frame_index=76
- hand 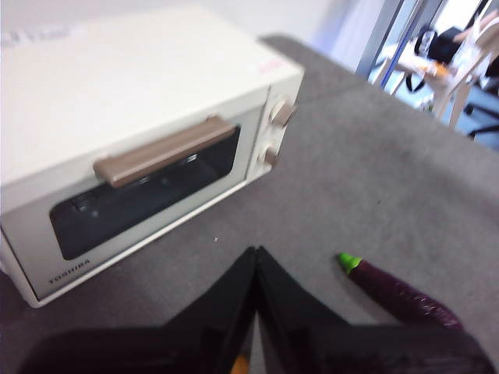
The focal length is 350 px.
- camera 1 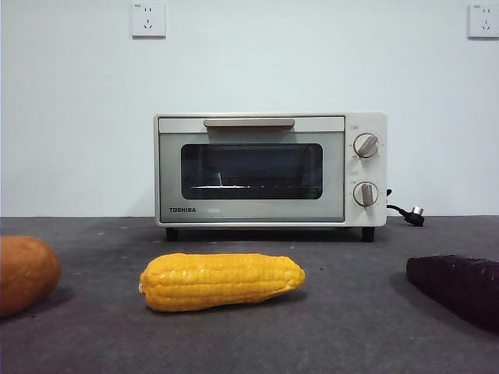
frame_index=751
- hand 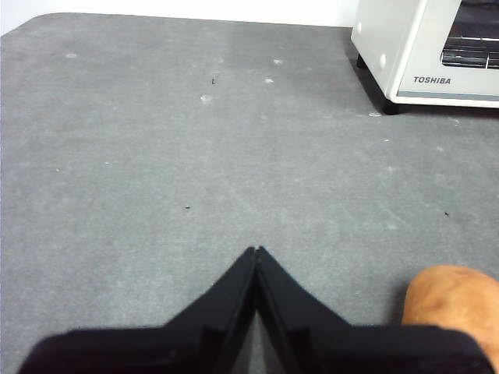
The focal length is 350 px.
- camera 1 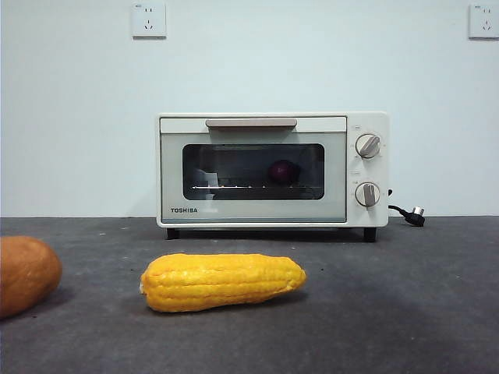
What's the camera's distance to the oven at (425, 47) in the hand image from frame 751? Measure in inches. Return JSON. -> {"estimate_in": 14}
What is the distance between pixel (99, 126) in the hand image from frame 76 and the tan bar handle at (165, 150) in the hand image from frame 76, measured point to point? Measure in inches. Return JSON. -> {"estimate_in": 2}
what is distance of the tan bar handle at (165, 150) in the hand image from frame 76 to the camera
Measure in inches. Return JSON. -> {"estimate_in": 12}
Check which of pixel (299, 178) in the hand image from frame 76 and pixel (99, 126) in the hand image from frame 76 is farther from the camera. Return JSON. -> {"estimate": "pixel (299, 178) in the hand image from frame 76"}
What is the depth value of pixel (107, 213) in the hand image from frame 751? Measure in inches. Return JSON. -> {"estimate_in": 11}
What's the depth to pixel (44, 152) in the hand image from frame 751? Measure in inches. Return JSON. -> {"estimate_in": 13}
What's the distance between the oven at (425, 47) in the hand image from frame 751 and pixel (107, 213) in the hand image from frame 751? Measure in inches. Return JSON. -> {"estimate_in": 14}
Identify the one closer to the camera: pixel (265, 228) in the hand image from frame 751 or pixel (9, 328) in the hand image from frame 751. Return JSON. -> {"estimate": "pixel (9, 328) in the hand image from frame 751"}
